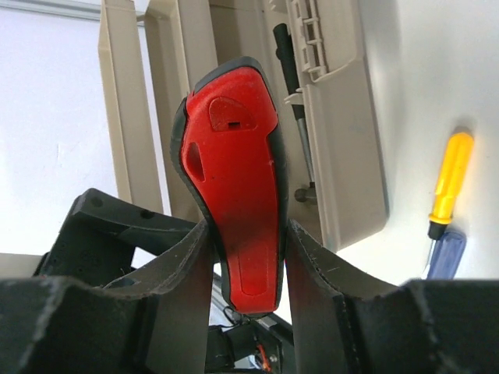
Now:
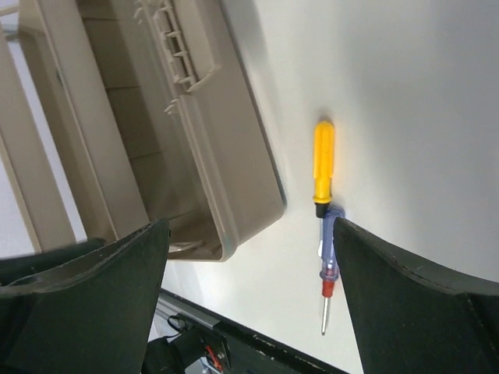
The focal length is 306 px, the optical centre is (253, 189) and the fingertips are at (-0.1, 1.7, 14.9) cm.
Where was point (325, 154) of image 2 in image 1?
[457, 169]
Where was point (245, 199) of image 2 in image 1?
[351, 204]
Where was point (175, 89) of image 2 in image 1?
[302, 78]
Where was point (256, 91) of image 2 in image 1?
[377, 90]
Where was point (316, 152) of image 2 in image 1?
[445, 165]
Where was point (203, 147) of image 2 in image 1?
[321, 142]
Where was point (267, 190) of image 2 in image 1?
[372, 198]
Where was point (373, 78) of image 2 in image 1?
out of view
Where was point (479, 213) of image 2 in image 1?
out of view
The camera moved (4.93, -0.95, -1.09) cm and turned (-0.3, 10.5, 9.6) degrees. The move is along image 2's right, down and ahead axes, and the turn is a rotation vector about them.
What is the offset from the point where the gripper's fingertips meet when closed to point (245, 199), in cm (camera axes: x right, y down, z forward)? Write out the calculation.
Match in image 1: (351, 204)
Lens distortion: small
Without the rotation = (351, 204) rotated by (0.3, -10.5, -9.6) degrees = (293, 191)
Disparity in x = 293 - 245 = 48 px
Pixels from centre = 293 - 253 = 40 px
Depth = (focal length * move right - pixels from centre * move ahead) / disparity = (306 * 4.93 - 40 * (-1.09)) / 48 = (1508.58 - (-43.6)) / 48 = 1552.18 / 48 = 32.3 cm
Right of the camera = (x - centre x) * depth / focal length = (245 - 253) * 32.3 / 306 = -0.8 cm
Down from the camera = (y - centre y) * depth / focal length = (199 - 189) * 32.3 / 306 = 1.1 cm
From the fingertips = (right, down, depth) - fingertips = (-0.8, 1.1, 32.3) - (-0.1, 1.7, 14.9) = (-0.7, -0.6, 17.4) cm
Would closing now pinch that exact spot? no
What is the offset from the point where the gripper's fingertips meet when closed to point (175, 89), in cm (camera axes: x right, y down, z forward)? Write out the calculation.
Match in image 1: (302, 78)
Lens distortion: small
Without the rotation = (302, 78) rotated by (0.3, -10.5, -9.6) degrees = (227, 75)
Disparity in x = 227 - 175 = 52 px
Pixels from centre = 227 - 253 = -26 px
Depth = (focal length * move right - pixels from centre * move ahead) / disparity = (306 * 4.93 - (-26) * (-1.09)) / 52 = (1508.58 - 28.34) / 52 = 1480.24 / 52 = 28.5 cm
Right of the camera = (x - centre x) * depth / focal length = (175 - 253) * 28.5 / 306 = -7.3 cm
Down from the camera = (y - centre y) * depth / focal length = (89 - 189) * 28.5 / 306 = -9.3 cm
From the fingertips = (right, down, depth) - fingertips = (-7.3, -9.3, 28.5) - (-0.1, 1.7, 14.9) = (-7.2, -11.0, 13.6) cm
Would closing now pinch that exact spot? no
